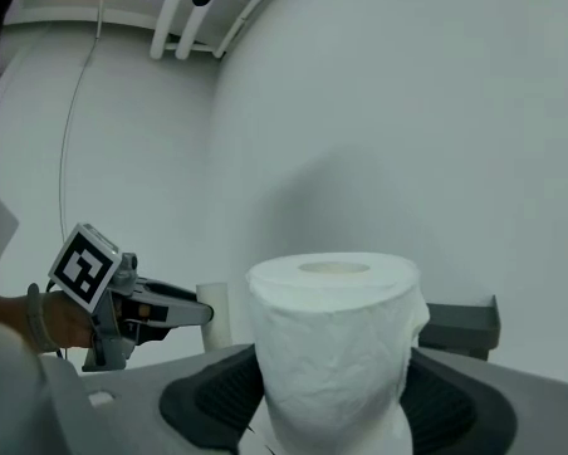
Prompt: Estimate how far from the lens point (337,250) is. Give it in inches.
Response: 13.1 inches

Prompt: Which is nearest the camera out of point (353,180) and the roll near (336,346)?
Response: The roll near (336,346)

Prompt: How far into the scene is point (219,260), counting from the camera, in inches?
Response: 34.5 inches

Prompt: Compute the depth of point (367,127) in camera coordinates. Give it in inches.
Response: 11.5 inches

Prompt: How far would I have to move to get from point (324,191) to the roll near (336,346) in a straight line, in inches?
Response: 13.5 inches

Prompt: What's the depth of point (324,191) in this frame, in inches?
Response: 14.4 inches

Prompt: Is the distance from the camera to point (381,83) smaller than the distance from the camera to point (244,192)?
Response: Yep

